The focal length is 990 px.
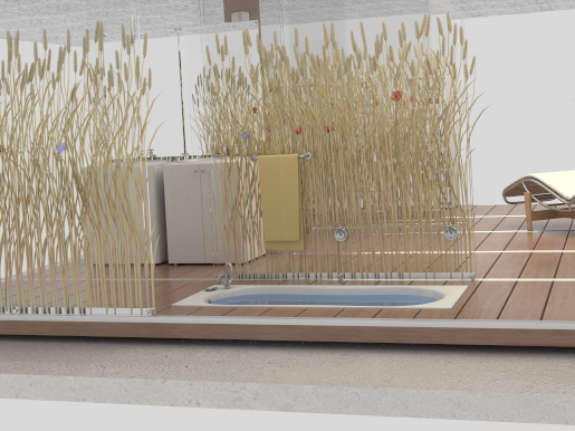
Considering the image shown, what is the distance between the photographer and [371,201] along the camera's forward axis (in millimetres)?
6558

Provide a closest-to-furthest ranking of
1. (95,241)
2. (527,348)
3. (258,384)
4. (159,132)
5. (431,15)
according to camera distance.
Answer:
(258,384) < (527,348) < (95,241) < (431,15) < (159,132)

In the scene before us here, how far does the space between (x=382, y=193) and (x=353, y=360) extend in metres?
1.62

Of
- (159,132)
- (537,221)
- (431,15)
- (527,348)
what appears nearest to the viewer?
(527,348)

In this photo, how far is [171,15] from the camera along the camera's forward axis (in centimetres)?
819

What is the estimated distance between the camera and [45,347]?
5878 mm

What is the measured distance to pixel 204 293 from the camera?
21.1ft

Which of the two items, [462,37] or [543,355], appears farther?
[462,37]

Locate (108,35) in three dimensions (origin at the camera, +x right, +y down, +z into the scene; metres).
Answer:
(-1.03, -1.04, 5.64)

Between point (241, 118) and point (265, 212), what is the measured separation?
67 cm

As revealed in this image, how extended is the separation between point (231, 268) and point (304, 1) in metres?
1.84

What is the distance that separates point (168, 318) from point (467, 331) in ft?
5.58

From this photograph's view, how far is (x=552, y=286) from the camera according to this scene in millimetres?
6208

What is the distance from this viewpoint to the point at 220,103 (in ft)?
22.3

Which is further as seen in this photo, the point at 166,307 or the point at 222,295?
the point at 222,295

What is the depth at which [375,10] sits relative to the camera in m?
6.41

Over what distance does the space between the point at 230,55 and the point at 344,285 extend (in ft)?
5.74

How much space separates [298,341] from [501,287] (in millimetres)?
1342

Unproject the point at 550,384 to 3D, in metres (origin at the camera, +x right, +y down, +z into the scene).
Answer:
(1.19, 0.76, 4.58)

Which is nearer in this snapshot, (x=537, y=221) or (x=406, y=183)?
(x=406, y=183)

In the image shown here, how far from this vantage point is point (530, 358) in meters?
5.05

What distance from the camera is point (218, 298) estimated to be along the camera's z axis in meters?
6.48

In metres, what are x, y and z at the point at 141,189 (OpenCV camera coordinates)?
(-0.84, -0.15, 5.69)
